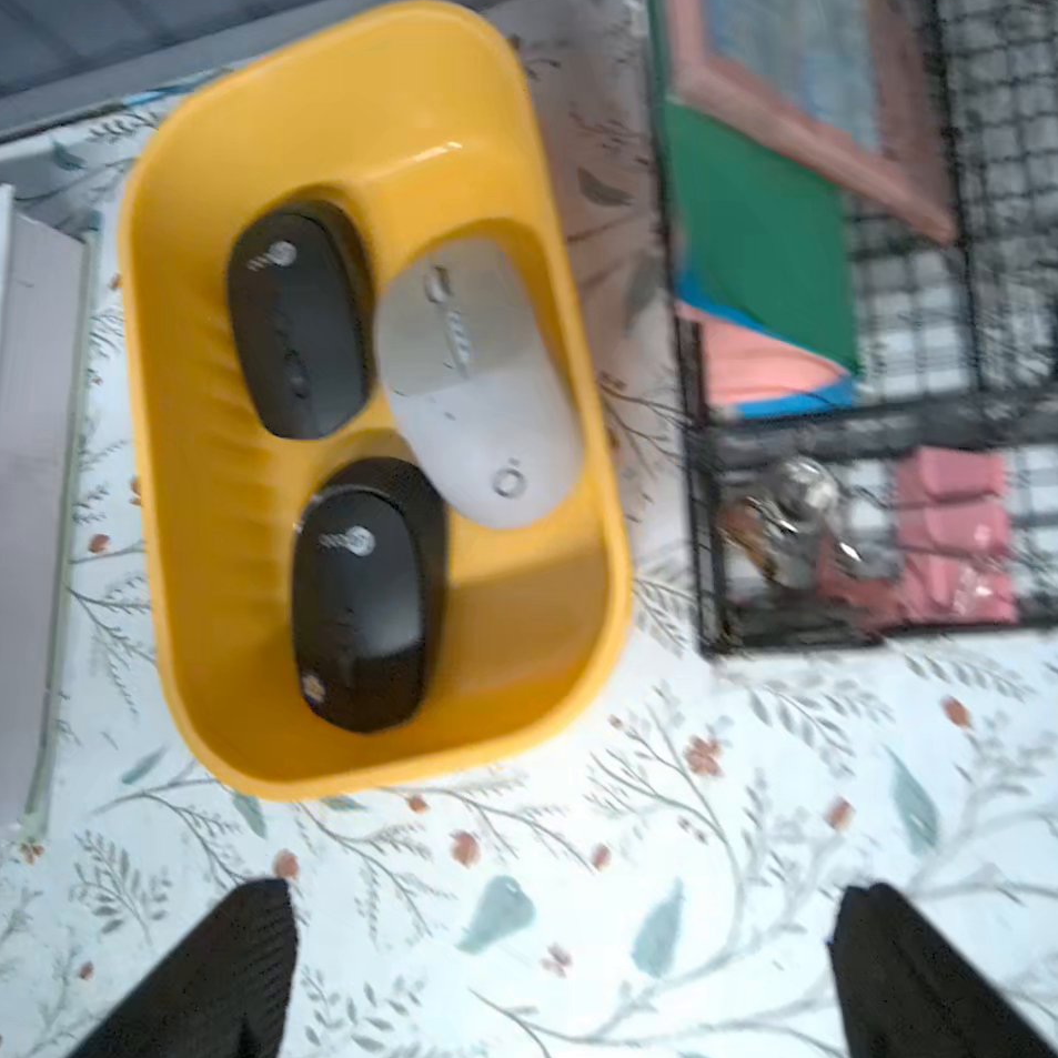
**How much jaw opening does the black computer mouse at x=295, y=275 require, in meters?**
Approx. 0.058 meters.

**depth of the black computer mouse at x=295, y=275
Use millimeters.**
Approx. 296 millimeters.

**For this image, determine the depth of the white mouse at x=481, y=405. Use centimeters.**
Approx. 26.3 centimeters.

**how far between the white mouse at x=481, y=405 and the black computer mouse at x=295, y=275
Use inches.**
Approx. 3.9 inches.

